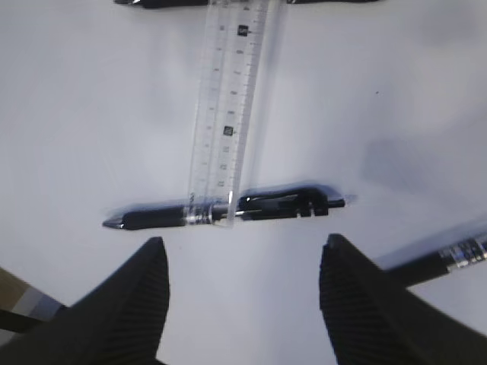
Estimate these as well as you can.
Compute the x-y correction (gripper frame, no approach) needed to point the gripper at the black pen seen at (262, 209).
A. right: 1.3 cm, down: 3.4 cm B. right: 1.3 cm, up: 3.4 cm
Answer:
A.
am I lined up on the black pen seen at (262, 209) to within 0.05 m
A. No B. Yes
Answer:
B.
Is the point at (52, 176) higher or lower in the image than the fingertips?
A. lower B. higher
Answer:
B.
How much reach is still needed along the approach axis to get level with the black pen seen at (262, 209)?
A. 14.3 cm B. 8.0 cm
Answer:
B.
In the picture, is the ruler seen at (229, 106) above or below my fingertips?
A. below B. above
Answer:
B.
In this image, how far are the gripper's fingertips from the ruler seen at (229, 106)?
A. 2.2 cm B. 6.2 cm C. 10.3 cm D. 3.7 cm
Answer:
C.
